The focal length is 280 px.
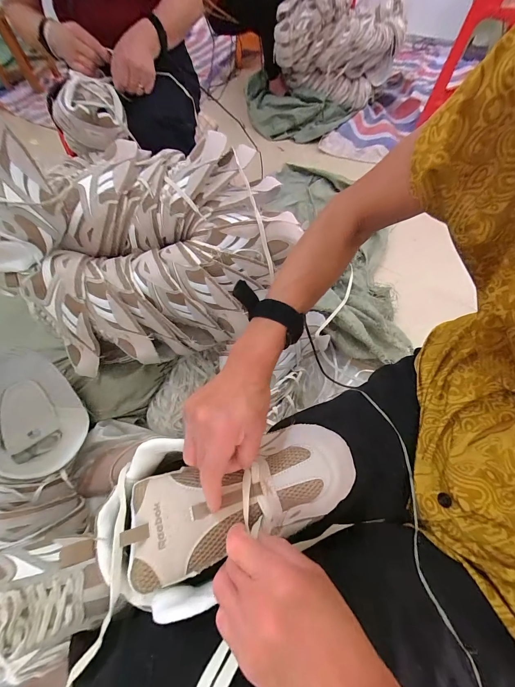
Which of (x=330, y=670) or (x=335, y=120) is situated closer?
(x=330, y=670)

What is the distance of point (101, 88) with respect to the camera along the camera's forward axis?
0.631m

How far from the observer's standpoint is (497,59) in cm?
17.0

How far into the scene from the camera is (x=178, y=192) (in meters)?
0.506

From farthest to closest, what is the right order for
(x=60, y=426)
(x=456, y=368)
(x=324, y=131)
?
(x=324, y=131)
(x=60, y=426)
(x=456, y=368)

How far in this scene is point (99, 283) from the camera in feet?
1.524

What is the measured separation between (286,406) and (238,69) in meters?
2.423

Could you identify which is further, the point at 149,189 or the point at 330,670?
the point at 149,189

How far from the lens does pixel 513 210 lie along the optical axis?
205mm

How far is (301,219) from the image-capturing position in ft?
3.223

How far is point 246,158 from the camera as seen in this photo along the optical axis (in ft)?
1.732

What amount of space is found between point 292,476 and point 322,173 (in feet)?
4.081

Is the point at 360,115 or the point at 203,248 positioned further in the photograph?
the point at 360,115

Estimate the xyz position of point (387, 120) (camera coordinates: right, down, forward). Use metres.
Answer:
(0.637, -1.096, 1.393)

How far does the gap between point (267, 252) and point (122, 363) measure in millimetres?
374

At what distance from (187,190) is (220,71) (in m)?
1.864

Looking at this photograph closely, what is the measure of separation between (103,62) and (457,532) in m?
1.046

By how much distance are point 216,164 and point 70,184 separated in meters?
0.250

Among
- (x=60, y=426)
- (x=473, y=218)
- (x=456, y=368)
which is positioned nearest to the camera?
(x=473, y=218)

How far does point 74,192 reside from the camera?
18.81 inches

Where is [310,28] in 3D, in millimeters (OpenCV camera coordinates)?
(224, -1346, 1212)

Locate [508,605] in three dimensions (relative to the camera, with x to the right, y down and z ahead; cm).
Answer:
(19.4, 20.2, 22.0)

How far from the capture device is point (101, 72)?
0.678m
